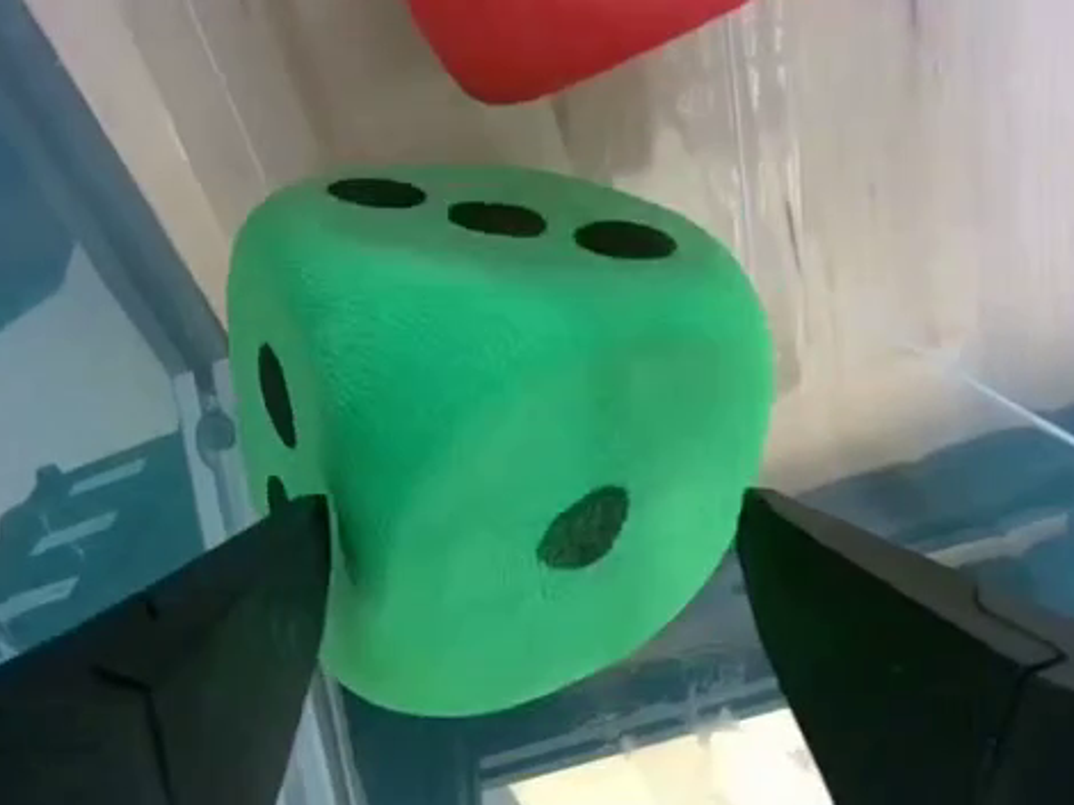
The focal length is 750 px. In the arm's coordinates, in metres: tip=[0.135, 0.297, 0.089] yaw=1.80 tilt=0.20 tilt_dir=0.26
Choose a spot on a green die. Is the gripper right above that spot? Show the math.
Green die: pixel (497, 435)
Spot straight below the gripper: (552, 535)
Error right in the picture ≈ -0.008 m
Error up in the picture ≈ 0.018 m
Picture right, in the arm's axes = (cos(yaw), sin(yaw)) = (cos(1.80), sin(1.80)) = (-0.227, 0.974)
Picture up, in the arm's axes = (-sin(yaw), cos(yaw)) = (-0.974, -0.227)
Move = error right × picture right + error up × picture up = -0.008 × (-0.227, 0.974) + 0.018 × (-0.974, -0.227) = (-0.016, -0.012) m
Goal = tip + move = (0.135, 0.297) + (-0.016, -0.012) = (0.119, 0.285) m
Length of the move = √((-0.016)² + (-0.012)²) = 0.02000 m
Lined up (within 0.02 m)? 0.02000 ≥ 0.02, so no
